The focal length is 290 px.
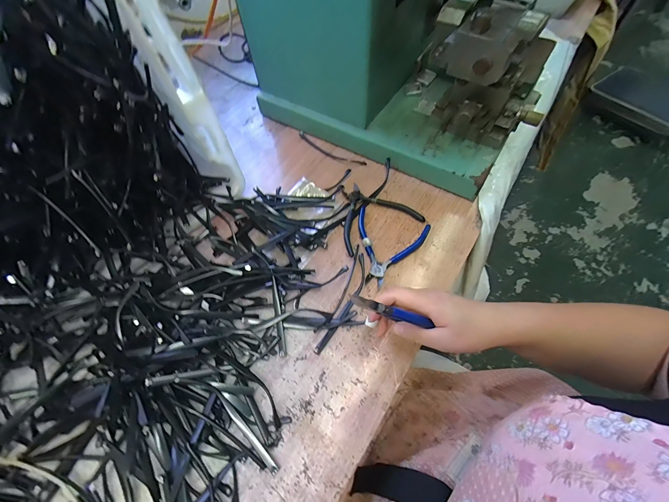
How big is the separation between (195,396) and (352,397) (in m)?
0.169

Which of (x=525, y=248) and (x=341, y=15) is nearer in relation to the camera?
(x=341, y=15)

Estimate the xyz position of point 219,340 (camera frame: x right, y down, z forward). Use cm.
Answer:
(-13.1, 10.2, 33.5)

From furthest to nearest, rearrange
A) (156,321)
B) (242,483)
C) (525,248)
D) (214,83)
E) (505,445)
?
(525,248)
(214,83)
(156,321)
(242,483)
(505,445)

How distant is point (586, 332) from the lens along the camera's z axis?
28.8cm

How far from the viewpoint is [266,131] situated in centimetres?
54.4

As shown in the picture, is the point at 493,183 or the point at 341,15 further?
the point at 493,183

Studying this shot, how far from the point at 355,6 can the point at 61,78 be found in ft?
1.021

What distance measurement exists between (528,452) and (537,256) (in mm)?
1225

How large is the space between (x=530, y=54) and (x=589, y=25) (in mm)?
449

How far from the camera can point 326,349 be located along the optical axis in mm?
348

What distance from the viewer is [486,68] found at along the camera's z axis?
33.8 centimetres

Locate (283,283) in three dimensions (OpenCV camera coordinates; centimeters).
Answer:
(-6.5, 4.2, 37.6)

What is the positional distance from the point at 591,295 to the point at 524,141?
3.244 ft

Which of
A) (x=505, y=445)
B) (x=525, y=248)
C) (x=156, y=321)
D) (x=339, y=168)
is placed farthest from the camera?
(x=525, y=248)

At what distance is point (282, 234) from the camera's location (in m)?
0.417

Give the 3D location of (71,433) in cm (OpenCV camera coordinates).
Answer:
(-28.3, 19.6, 31.5)

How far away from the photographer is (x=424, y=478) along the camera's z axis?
30.1cm

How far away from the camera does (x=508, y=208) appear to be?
1.349 m

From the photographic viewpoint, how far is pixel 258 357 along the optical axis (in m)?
0.342

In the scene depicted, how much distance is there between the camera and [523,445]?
226mm

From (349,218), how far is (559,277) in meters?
1.161

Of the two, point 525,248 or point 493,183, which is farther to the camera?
point 525,248
